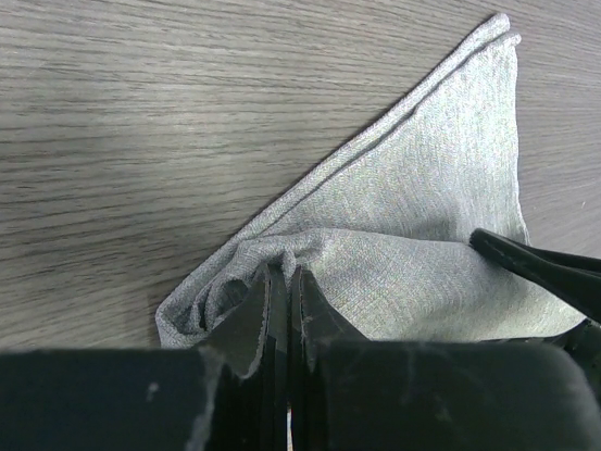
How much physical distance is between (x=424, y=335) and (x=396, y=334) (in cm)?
2.0

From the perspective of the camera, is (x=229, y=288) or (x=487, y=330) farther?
(x=487, y=330)

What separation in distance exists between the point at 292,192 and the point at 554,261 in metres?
0.130

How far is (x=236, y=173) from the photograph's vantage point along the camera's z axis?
0.456 feet

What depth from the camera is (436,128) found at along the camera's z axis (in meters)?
0.197

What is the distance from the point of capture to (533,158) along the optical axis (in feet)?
0.925

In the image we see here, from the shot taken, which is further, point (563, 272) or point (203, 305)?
point (563, 272)

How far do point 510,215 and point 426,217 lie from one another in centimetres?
8.8

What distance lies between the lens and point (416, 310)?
172mm

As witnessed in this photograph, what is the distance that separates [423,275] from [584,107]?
23.2 cm

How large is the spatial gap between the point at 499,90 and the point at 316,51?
0.413ft

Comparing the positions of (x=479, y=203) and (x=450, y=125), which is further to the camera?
(x=479, y=203)

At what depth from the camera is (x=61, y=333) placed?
11.9 cm

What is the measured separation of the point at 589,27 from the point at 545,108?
6.1 centimetres

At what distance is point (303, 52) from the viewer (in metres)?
0.140

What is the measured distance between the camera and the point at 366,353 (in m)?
0.033

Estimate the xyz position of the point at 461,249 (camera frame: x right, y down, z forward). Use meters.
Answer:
(0.075, 0.011, 0.199)

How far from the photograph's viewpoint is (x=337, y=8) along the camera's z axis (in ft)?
0.468

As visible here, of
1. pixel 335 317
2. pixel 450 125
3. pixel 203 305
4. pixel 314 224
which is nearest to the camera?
pixel 335 317

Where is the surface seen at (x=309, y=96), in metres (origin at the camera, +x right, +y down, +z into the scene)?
(0.003, -0.045, 0.147)

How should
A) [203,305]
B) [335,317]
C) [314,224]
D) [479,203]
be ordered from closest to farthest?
[335,317] < [203,305] < [314,224] < [479,203]

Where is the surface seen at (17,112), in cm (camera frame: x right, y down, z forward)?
(-6.5, -2.6, 9.6)

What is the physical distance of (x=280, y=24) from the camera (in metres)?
0.131
